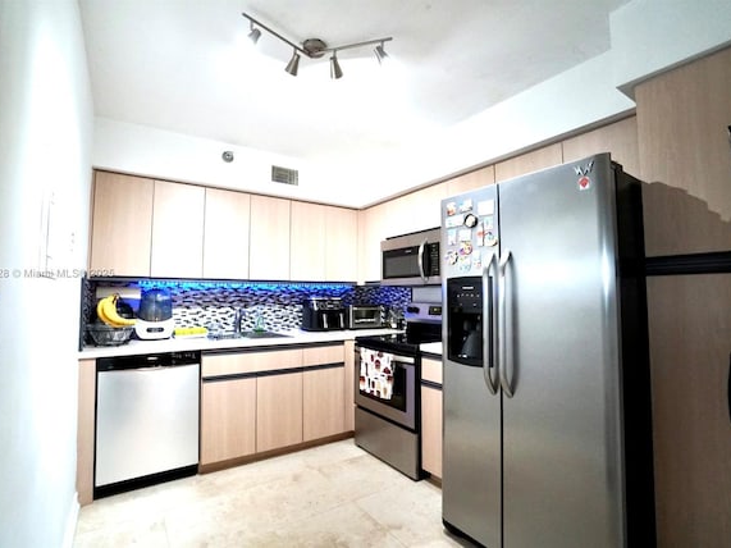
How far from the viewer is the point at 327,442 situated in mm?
3235

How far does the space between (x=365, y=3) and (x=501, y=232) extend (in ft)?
4.08

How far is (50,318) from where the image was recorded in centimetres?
133

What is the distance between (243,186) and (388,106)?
57.1 inches

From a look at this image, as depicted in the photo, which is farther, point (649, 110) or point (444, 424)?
point (444, 424)

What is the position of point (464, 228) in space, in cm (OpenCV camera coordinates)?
(55, -25, 204)

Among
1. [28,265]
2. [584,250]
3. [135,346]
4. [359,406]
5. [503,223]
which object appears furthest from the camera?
[359,406]

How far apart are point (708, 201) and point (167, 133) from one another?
133 inches

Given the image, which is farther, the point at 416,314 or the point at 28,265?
the point at 416,314

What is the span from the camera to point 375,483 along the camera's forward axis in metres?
2.54

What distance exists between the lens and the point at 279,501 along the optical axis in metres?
2.30

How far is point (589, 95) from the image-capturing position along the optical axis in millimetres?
2017

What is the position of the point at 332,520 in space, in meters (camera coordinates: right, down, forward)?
(-0.19, 1.43, 2.12)

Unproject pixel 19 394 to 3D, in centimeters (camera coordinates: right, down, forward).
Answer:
(-89, 31, 93)

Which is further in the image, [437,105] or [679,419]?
[437,105]

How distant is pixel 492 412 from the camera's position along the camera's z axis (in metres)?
1.81

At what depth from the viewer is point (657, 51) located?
1.60 m

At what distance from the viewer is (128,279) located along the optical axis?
2752mm

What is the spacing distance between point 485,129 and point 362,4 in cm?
128

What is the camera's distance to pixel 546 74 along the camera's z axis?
219cm

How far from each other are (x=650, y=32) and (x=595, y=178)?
0.75m

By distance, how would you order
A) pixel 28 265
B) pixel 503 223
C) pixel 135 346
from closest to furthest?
pixel 28 265, pixel 503 223, pixel 135 346

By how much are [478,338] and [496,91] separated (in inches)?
63.1
